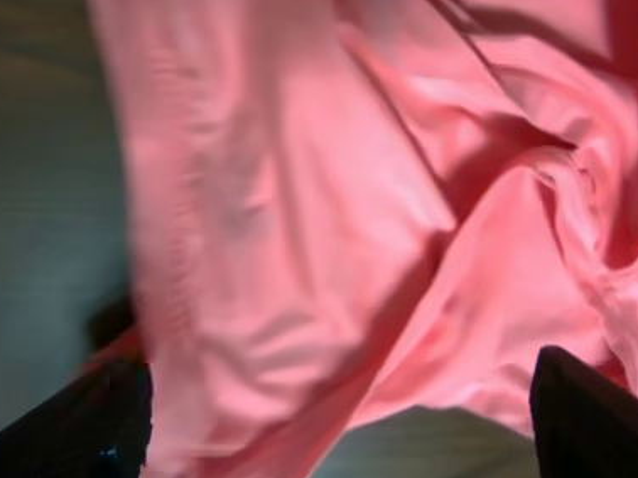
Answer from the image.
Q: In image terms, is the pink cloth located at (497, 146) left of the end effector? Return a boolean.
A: False
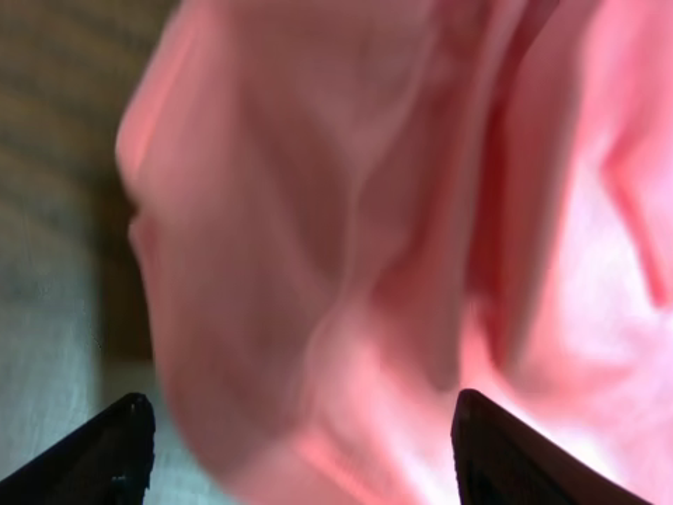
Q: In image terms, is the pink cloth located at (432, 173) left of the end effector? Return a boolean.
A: False
